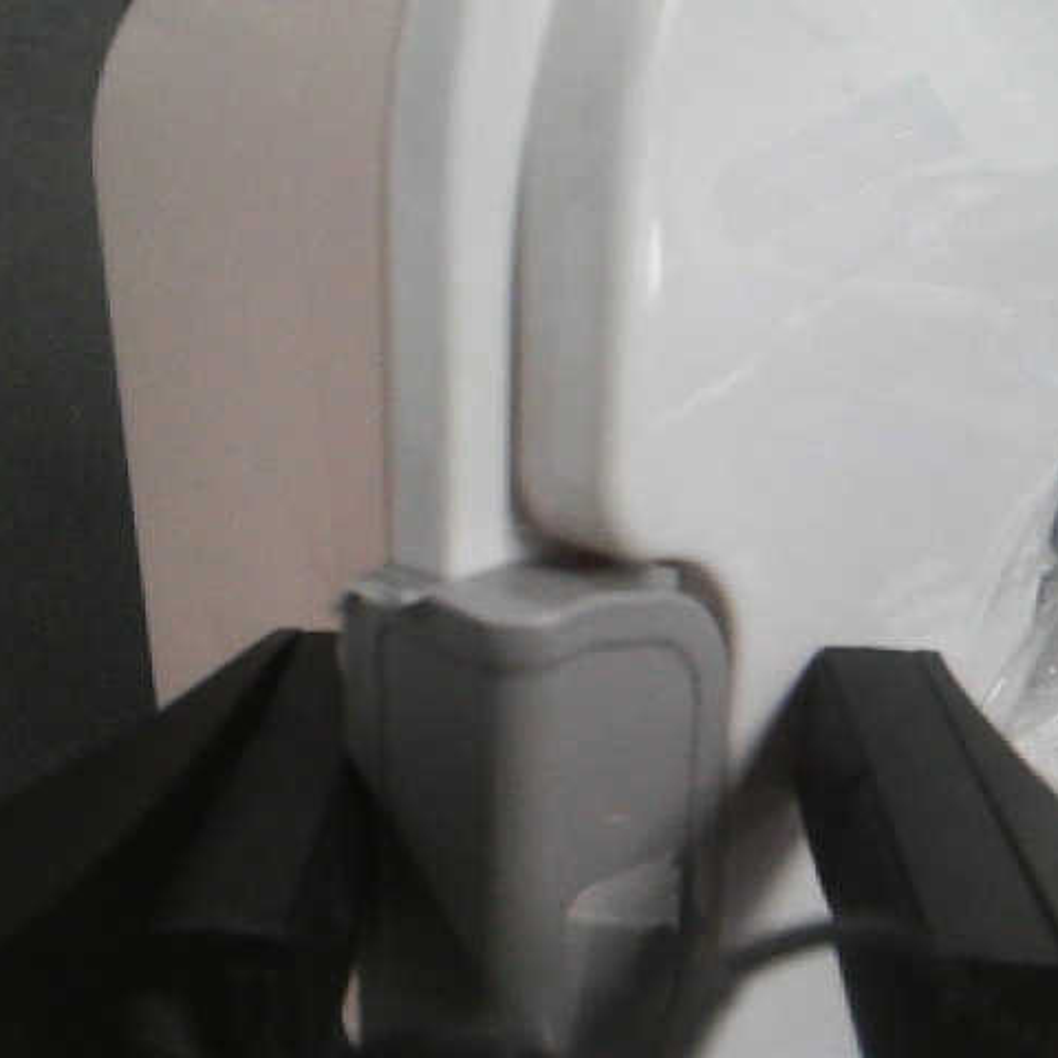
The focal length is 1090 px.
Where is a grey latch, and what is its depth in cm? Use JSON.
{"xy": [536, 732], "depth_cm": 8.5}
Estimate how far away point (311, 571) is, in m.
0.109
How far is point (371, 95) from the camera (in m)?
0.083
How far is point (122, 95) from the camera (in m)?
0.116
